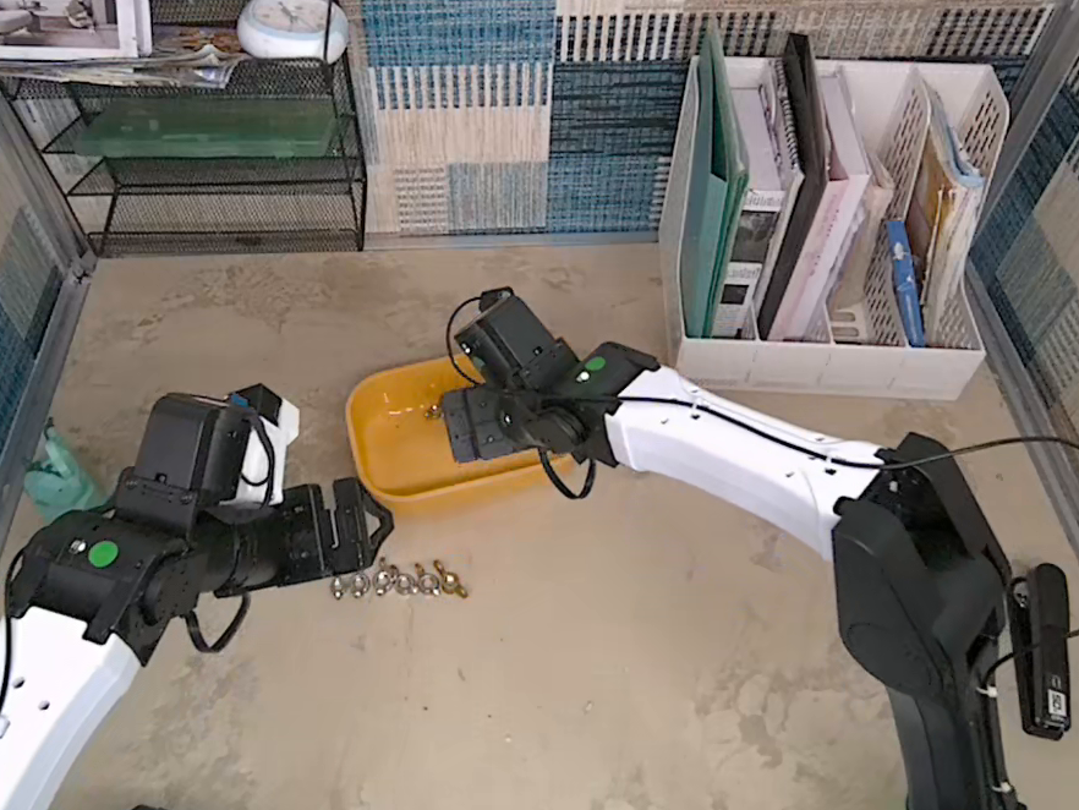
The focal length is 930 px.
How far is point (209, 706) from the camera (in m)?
0.860
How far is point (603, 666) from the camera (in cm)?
87.9
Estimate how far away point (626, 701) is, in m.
0.863
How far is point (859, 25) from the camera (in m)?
1.045
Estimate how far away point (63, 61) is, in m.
0.809
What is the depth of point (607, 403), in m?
0.649
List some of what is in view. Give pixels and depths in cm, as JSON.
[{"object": "green folder", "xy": [717, 198], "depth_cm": 85.6}, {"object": "black binder", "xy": [797, 50], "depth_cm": 97.2}, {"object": "black wire shelf rack", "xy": [140, 146], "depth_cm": 95.1}, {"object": "white round clock", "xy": [272, 21], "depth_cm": 91.8}, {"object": "white file organizer box", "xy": [841, 217], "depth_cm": 95.8}]
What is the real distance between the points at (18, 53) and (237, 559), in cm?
51.2
